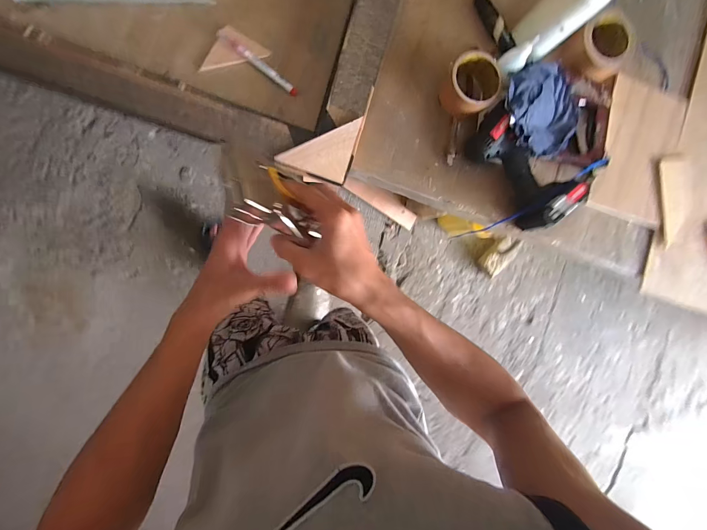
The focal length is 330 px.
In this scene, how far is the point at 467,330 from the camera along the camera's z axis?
1.469m

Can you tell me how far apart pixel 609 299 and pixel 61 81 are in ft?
6.658

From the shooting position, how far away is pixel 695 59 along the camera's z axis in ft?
2.201

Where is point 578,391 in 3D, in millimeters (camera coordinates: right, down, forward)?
(1090, 611, 1583)

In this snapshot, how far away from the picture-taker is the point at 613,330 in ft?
5.257

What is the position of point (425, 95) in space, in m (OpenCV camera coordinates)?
(0.126, -0.298, 0.575)

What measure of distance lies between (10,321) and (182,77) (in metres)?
1.334

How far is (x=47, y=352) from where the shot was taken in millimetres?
1251

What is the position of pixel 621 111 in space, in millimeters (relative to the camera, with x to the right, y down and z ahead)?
(512, -293, 625)

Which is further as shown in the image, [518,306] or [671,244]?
[518,306]

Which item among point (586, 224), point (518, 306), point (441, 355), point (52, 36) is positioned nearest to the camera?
point (441, 355)

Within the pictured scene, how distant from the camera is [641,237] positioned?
0.656 metres

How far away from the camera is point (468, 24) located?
58.3cm

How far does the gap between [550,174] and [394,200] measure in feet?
2.627

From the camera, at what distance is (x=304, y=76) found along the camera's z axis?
21.07 inches

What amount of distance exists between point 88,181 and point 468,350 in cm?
145.9

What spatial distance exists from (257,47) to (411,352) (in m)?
0.523

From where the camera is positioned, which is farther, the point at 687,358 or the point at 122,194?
the point at 687,358

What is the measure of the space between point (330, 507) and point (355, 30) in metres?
0.607

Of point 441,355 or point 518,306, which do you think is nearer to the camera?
point 441,355

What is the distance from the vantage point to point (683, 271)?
0.662m

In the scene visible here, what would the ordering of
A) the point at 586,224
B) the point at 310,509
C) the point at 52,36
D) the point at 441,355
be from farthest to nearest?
the point at 586,224 > the point at 52,36 > the point at 441,355 > the point at 310,509

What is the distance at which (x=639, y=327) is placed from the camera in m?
1.609
